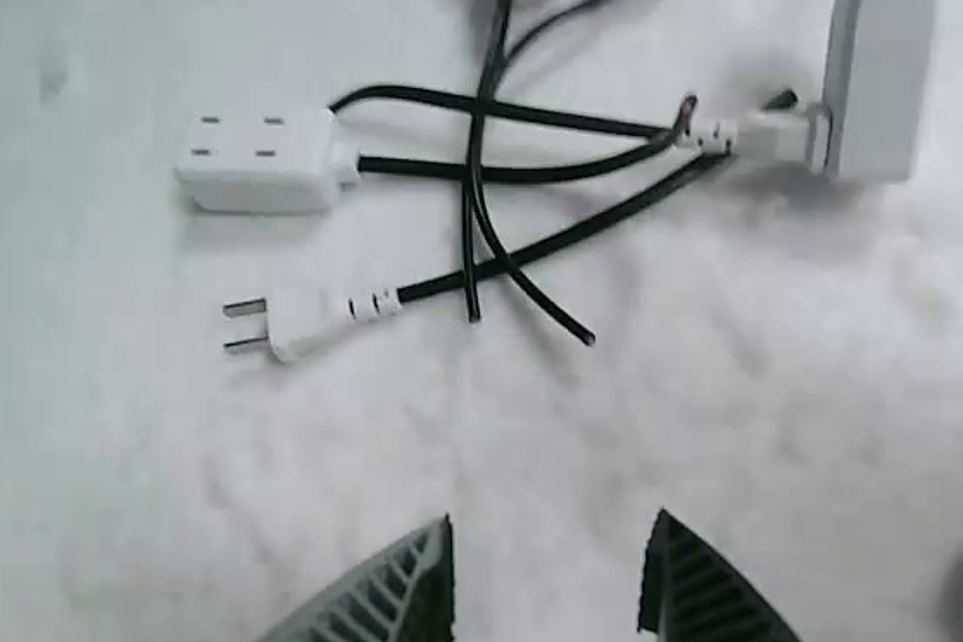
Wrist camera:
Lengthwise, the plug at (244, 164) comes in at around 2.1 in.
